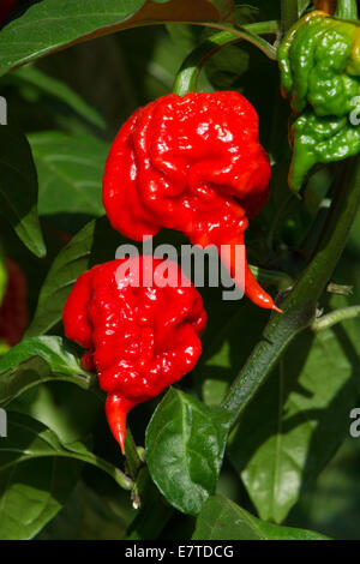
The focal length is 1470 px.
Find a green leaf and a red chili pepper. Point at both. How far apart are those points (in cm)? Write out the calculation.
Green leaf: at (241, 525), depth ~ 37.8 cm
Red chili pepper: at (191, 174), depth ~ 36.4 cm
Gap in the image plane ~ 9.0 cm
Depth gap = 37.8 - 36.4 = 1.4 cm
Distance = sqrt(gap in the image plane**2 + depth gap**2) = sqrt(9.0**2 + 1.4**2) = 9.1 cm
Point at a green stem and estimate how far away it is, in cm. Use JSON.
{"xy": [214, 47], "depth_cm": 36.2}
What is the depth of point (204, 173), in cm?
36.3
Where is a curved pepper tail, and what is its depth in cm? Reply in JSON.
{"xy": [245, 276], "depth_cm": 36.6}
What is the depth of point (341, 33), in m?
0.339
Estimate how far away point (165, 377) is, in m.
0.378
